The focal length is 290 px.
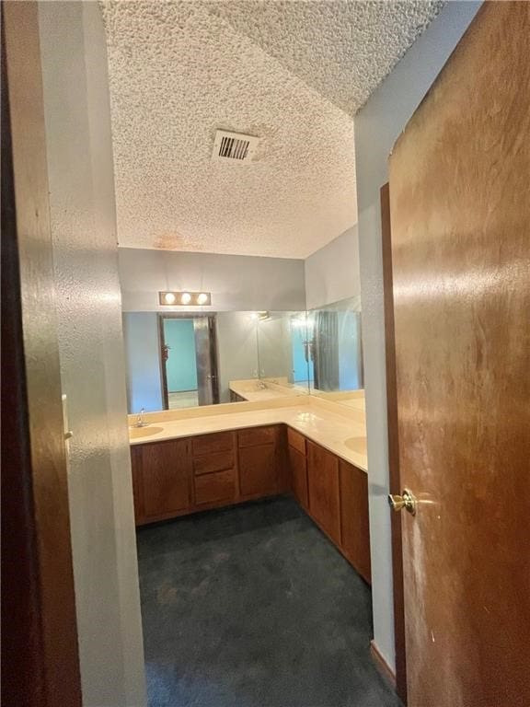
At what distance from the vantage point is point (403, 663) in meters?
1.21

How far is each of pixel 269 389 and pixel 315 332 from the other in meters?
0.86

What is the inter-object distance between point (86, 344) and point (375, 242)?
1.13 metres

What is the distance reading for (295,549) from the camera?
2146 millimetres

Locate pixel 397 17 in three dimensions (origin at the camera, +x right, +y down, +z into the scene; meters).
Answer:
(0.41, -1.04, 0.90)

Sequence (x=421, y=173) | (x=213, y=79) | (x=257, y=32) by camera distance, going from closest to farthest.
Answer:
(x=421, y=173), (x=257, y=32), (x=213, y=79)

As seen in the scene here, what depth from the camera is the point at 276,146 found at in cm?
153

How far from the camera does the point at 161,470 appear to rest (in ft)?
7.97

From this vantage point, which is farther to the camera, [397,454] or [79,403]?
[397,454]

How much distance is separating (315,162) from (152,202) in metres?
1.13

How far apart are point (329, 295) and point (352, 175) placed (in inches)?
50.3

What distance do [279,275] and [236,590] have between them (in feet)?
9.38

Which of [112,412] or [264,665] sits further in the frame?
[264,665]

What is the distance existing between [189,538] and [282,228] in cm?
271

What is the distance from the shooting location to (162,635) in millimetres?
1544

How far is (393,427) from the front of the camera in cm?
116

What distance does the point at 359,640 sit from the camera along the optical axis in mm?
1469

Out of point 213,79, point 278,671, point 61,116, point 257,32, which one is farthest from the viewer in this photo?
point 278,671

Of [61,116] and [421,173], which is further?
[421,173]

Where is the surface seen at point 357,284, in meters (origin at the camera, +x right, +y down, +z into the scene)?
(0.80, -0.59, 2.52)

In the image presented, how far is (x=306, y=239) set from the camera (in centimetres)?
288

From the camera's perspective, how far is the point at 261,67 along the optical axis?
1086mm

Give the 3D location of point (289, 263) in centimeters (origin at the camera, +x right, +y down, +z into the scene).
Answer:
(28, -105, 341)
